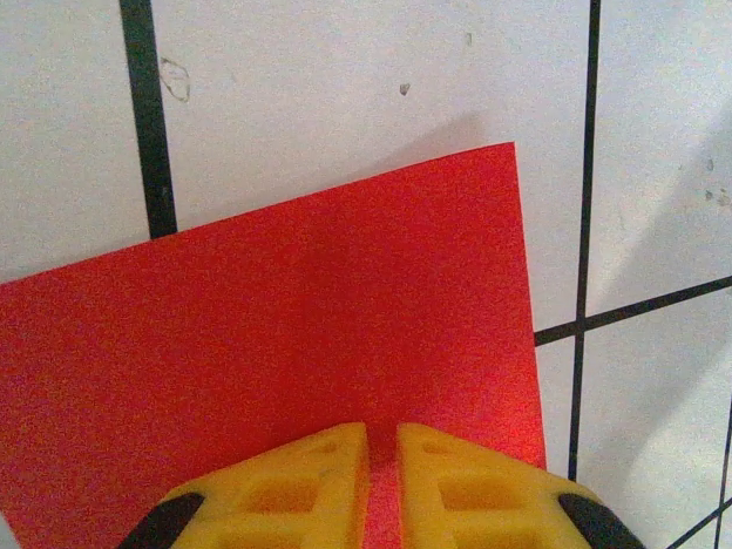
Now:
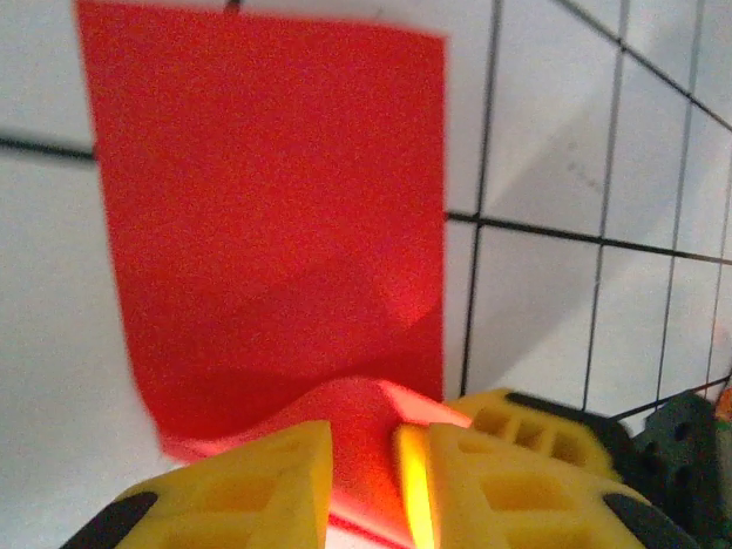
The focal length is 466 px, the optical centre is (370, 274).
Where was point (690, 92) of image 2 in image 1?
out of view
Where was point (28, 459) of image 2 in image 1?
out of view
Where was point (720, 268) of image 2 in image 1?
out of view
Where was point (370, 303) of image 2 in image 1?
hidden
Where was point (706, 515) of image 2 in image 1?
out of view
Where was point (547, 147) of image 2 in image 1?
[671, 187]
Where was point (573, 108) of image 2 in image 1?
[708, 115]
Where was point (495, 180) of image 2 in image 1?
[601, 265]
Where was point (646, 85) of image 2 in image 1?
out of view
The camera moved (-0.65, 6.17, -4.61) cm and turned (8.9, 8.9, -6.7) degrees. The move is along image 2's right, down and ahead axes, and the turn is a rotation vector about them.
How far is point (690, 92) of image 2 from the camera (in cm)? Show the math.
In image 1: out of view, so can't triangulate
Estimated depth ~ 29.7 cm
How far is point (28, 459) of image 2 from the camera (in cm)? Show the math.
In image 1: out of view, so can't triangulate
Estimated depth ~ 9.6 cm
